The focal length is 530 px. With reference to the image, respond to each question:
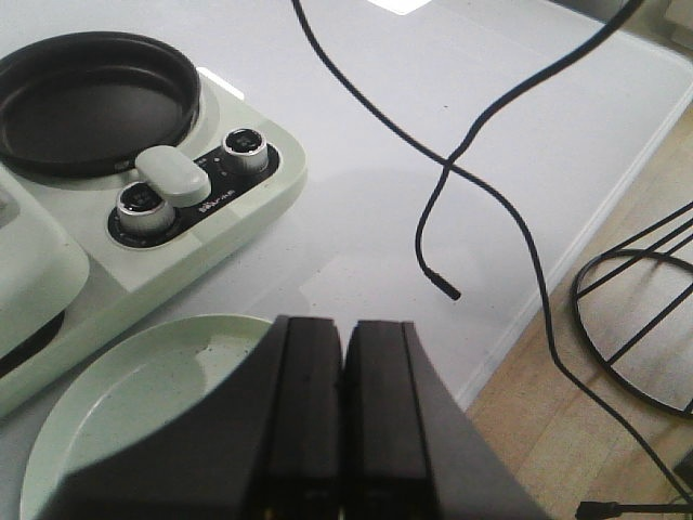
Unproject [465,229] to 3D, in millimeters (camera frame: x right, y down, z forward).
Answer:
(101, -6, 457)

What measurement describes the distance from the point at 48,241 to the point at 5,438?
0.438ft

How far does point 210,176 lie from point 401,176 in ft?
0.59

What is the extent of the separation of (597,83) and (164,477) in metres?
0.67

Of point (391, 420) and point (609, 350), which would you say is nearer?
point (391, 420)

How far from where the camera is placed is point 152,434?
0.07 m

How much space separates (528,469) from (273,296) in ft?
3.01

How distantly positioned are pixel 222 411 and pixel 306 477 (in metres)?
0.02

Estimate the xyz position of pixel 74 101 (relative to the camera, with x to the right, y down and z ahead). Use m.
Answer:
(-0.224, -0.110, 0.439)

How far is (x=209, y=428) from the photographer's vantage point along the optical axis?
0.07 meters

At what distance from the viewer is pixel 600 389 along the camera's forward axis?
1193mm

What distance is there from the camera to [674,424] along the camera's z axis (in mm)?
1154

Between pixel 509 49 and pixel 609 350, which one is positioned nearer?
pixel 509 49

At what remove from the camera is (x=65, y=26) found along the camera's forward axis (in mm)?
608

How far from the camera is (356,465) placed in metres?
0.07

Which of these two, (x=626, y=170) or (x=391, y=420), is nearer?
(x=391, y=420)

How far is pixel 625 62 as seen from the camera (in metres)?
0.66

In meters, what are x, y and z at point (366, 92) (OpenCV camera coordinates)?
(0.020, -0.153, 0.570)

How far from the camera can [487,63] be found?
62.9cm

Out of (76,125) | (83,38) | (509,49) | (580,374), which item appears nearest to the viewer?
(76,125)

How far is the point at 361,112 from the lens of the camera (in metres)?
0.55

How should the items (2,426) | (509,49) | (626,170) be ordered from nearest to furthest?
(2,426) < (626,170) < (509,49)

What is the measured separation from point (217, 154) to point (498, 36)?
43.7cm
